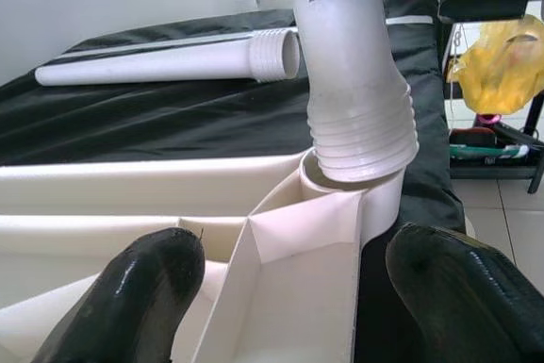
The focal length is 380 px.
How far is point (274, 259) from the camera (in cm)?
21.4
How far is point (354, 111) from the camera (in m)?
0.190
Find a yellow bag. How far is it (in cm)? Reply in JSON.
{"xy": [513, 61], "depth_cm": 86.0}
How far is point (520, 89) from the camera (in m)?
0.872
